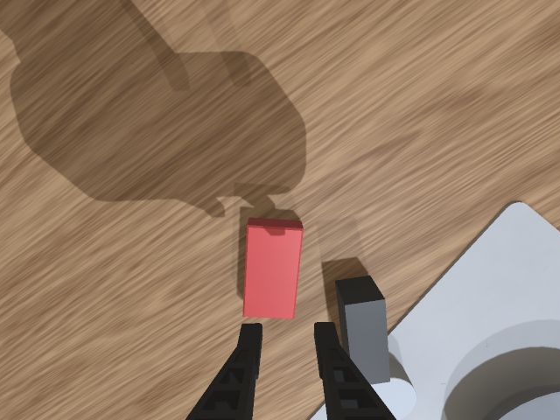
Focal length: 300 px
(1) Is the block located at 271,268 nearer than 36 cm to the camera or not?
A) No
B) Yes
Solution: B) Yes
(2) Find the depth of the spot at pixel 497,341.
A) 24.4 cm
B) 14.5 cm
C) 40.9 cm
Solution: A) 24.4 cm
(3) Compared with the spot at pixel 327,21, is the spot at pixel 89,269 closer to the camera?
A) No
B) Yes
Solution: A) No
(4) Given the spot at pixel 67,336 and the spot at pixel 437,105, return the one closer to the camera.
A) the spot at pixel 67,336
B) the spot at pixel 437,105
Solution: B) the spot at pixel 437,105
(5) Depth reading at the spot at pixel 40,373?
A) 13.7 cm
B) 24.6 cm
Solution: B) 24.6 cm
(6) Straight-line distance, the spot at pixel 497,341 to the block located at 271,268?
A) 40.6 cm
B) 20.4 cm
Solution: B) 20.4 cm
